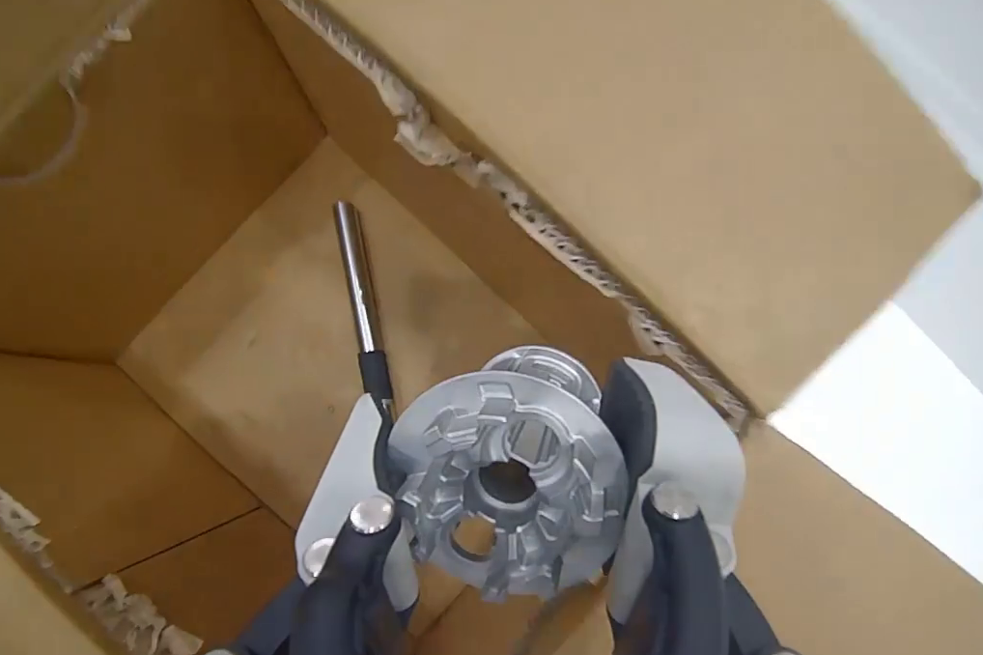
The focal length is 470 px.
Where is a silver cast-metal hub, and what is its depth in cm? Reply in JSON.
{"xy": [510, 448], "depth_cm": 10.8}
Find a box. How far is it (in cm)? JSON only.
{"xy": [596, 129], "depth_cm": 18.6}
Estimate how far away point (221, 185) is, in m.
0.29
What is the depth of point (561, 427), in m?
0.10
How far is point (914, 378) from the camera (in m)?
0.36
